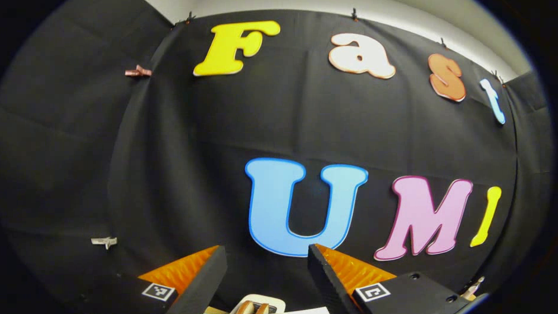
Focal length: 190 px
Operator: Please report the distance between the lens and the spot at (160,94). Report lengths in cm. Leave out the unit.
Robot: 56.1
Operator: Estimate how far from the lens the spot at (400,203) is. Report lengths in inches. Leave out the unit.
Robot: 17.3
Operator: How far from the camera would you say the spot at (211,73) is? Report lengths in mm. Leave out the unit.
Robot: 556
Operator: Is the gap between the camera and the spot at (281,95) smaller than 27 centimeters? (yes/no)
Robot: no
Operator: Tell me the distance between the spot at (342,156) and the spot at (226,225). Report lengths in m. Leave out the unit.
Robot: 0.383
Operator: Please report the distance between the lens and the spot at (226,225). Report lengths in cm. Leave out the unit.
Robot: 48.2
